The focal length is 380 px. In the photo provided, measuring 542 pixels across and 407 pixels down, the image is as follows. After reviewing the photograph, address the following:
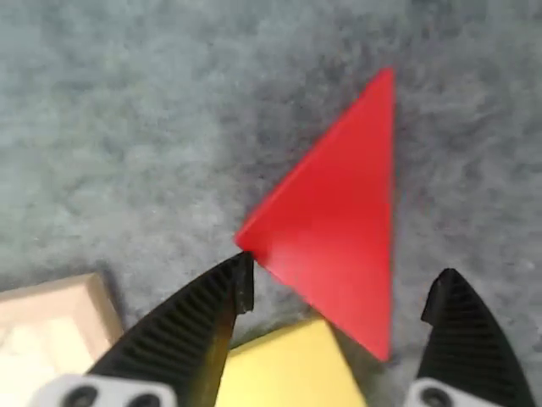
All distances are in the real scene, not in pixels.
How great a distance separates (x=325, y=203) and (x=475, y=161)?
0.049 m

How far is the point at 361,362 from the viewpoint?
0.476 feet

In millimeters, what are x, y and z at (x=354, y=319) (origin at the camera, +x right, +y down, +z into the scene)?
(30, 41, 132)

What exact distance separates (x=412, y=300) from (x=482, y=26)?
8.9 centimetres

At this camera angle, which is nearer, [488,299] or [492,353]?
[492,353]

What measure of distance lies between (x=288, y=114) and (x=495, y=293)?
0.093 m

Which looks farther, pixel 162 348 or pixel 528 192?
pixel 528 192

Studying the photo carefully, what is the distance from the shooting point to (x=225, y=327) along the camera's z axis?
4.05 inches

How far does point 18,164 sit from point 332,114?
11.0 cm

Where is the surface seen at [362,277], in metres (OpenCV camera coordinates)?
(0.031, 0.026, 0.126)

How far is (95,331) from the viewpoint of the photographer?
0.462ft

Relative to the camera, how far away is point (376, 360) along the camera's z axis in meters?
0.144

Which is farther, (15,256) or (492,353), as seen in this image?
(15,256)

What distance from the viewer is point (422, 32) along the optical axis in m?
0.111

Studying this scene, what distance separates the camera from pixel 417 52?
0.368ft

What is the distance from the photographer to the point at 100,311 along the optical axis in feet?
0.461

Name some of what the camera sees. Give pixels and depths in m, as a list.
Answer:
- red triangle [339, 212]: 0.120 m

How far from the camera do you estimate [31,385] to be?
0.491 ft
